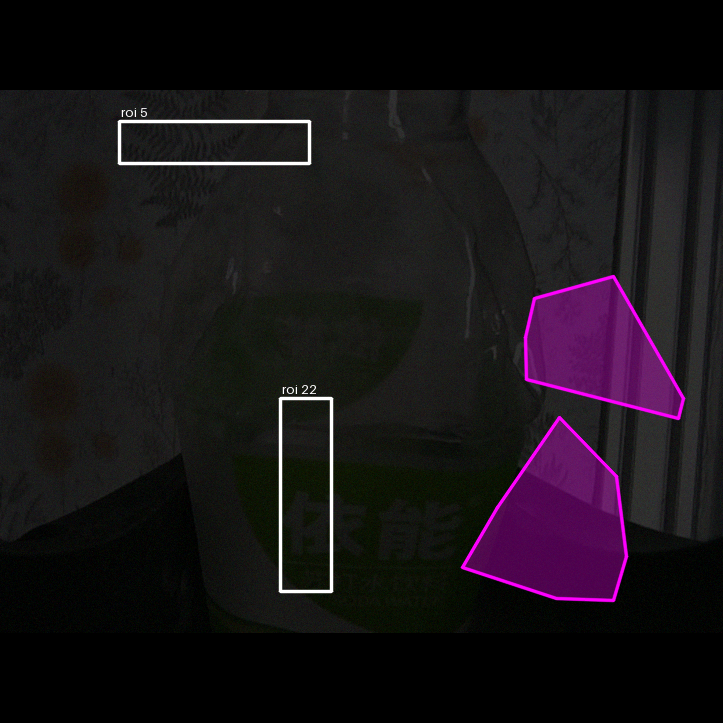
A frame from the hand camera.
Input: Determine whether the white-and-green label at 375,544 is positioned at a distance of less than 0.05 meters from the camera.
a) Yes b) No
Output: b) No
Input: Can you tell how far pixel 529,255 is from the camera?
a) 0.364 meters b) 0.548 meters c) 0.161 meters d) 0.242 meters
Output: a) 0.364 meters
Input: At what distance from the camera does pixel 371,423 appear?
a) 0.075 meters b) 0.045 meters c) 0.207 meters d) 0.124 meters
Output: a) 0.075 meters
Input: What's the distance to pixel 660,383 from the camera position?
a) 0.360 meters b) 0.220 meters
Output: a) 0.360 meters
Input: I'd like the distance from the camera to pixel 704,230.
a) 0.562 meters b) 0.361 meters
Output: b) 0.361 meters
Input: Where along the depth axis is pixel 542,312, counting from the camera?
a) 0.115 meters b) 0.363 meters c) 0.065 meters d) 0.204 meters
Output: b) 0.363 meters
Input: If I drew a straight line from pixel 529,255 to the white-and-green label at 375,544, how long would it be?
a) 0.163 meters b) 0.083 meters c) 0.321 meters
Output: c) 0.321 meters
